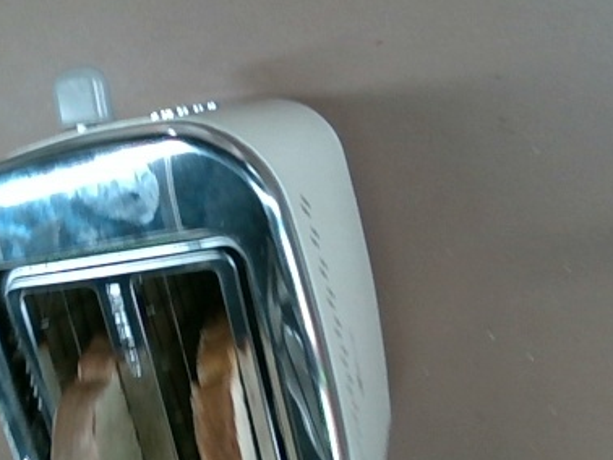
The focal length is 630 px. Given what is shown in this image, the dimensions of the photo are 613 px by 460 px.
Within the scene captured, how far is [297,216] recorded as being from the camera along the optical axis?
0.24 metres

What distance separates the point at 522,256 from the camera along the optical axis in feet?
1.28

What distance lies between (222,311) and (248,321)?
22mm

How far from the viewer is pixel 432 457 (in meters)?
0.43

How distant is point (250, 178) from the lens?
0.22m

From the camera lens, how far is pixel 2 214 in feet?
0.77

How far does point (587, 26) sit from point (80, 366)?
312 mm

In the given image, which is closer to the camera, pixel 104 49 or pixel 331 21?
pixel 331 21

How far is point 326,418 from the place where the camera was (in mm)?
240

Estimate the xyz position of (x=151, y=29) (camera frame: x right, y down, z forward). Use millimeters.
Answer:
(-98, -126, 394)

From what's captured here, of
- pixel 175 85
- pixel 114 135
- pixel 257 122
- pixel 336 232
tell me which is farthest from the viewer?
pixel 175 85

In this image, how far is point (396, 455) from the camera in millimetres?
437

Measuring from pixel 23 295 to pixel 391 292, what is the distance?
237mm

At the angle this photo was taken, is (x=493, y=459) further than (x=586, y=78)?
Yes

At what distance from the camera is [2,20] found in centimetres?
40.7

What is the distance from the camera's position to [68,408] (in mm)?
222

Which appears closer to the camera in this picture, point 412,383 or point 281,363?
point 281,363

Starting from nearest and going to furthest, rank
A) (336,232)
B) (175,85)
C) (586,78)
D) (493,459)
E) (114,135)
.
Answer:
(114,135) → (336,232) → (586,78) → (175,85) → (493,459)

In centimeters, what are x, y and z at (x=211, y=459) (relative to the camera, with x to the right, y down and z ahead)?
(-3.6, 8.7, 23.2)

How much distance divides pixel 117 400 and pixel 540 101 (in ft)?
0.92

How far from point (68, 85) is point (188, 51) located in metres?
0.12

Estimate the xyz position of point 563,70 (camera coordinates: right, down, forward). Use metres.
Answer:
(0.139, -0.087, 0.364)
